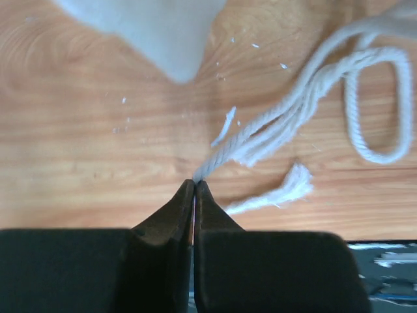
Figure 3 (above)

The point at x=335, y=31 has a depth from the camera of fourteen centimetres.
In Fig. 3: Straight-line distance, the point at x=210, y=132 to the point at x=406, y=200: fifteen centimetres.
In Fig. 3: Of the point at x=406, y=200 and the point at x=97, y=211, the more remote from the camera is the point at x=97, y=211.
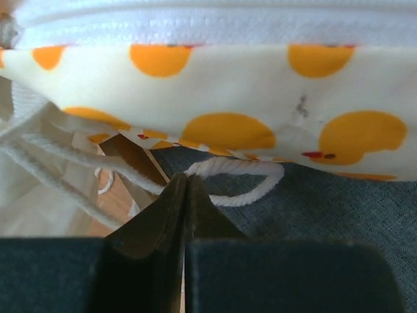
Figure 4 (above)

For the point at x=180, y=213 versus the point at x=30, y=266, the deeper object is the point at x=180, y=213.
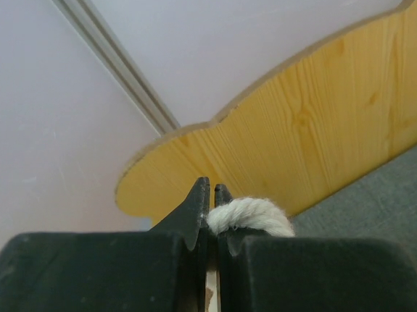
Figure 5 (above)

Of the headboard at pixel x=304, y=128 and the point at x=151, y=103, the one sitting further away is the point at x=151, y=103.
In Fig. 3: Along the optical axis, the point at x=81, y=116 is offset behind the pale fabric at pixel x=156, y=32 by three centimetres.
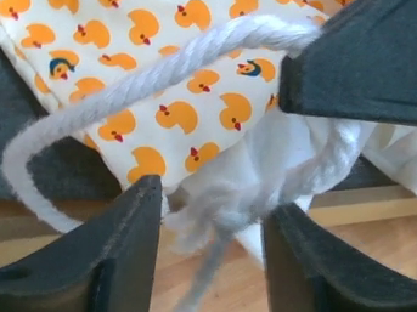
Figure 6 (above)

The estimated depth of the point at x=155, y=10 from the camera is twenty-one centimetres.
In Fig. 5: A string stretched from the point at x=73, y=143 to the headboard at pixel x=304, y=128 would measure thirty-two centimetres.
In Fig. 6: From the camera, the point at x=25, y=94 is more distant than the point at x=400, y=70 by fifteen centimetres.
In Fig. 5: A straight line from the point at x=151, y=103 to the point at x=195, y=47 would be fifteen centimetres long.
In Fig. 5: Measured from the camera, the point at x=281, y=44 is thirty-five centimetres away.
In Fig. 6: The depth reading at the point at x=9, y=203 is twenty-two centimetres.
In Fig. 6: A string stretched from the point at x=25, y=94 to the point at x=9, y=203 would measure six centimetres.
